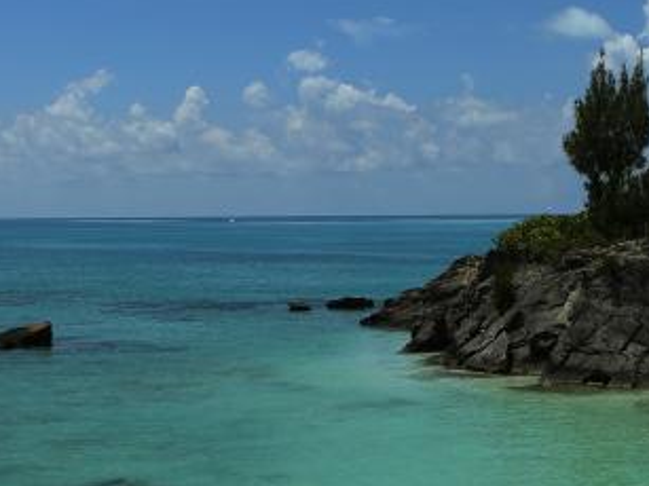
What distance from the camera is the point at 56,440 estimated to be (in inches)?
1315

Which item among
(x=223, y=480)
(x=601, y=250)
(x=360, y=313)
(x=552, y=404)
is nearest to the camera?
(x=223, y=480)

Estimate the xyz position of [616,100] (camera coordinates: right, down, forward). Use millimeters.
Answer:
(15160, -7379, 59017)

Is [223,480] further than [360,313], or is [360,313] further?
[360,313]

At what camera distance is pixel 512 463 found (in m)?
28.6

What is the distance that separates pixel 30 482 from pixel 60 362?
83.7 feet

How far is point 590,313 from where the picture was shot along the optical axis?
43.9 metres

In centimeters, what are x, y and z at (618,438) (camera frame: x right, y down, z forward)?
(792, 525, 3119)

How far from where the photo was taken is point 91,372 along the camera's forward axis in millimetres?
48858

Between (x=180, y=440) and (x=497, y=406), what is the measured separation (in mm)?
10425

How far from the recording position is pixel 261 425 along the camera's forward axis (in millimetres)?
35235

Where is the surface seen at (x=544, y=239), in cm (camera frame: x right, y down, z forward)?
(1086, -15, 5676)

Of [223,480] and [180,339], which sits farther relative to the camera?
[180,339]

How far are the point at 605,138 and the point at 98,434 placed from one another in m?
34.4

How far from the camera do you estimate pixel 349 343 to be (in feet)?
195

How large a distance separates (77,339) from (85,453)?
107 ft

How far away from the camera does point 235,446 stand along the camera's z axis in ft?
104

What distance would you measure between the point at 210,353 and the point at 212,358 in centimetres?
177

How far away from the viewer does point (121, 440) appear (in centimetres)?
3317

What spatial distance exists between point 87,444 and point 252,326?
122 ft

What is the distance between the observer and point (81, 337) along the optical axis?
64617mm

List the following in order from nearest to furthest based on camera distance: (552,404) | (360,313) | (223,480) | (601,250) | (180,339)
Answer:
1. (223,480)
2. (552,404)
3. (601,250)
4. (180,339)
5. (360,313)

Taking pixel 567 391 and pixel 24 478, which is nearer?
pixel 24 478
